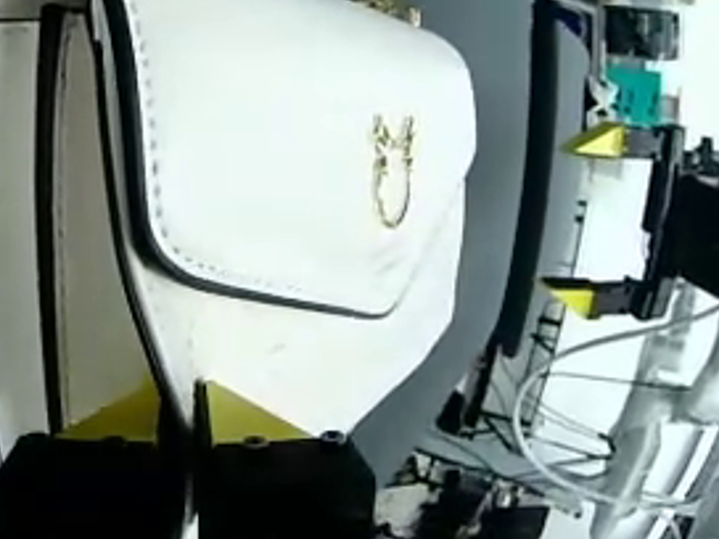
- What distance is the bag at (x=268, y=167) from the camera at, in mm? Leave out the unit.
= 104
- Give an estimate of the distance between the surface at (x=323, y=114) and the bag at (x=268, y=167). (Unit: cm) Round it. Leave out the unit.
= 2
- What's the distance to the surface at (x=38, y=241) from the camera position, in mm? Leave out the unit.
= 97
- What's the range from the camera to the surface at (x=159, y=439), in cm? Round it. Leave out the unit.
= 9
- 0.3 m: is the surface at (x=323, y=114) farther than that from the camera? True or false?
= false
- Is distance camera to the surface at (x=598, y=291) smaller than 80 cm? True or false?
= true
